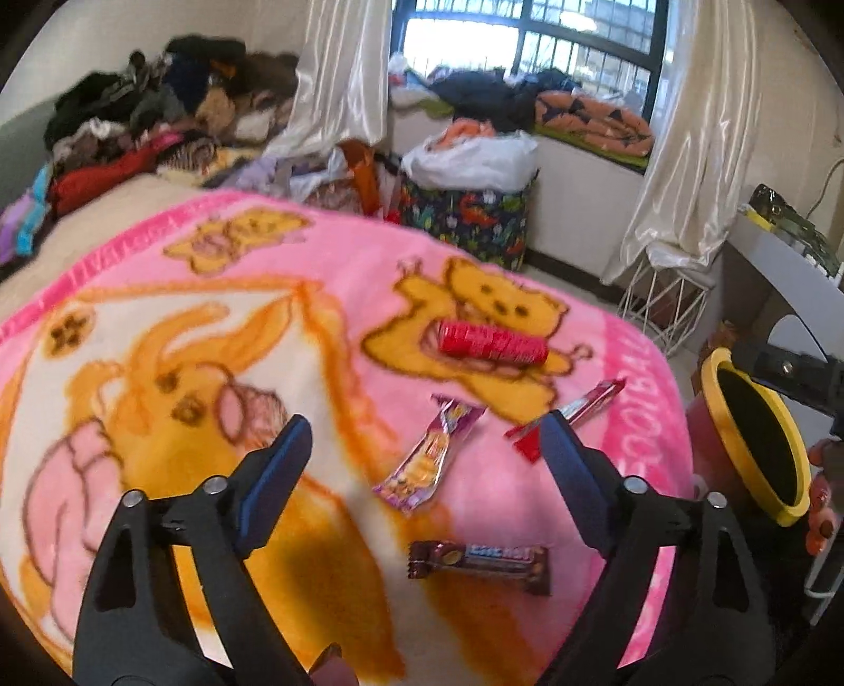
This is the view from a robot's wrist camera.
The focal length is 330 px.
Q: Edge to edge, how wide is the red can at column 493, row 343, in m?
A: 0.028 m.
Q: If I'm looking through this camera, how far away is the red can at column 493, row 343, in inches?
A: 10.1 in.
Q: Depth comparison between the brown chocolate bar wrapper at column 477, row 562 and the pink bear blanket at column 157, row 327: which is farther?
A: The pink bear blanket.
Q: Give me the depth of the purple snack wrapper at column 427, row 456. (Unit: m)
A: 0.172 m.
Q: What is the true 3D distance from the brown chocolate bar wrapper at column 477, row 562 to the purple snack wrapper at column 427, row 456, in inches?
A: 2.6 in.
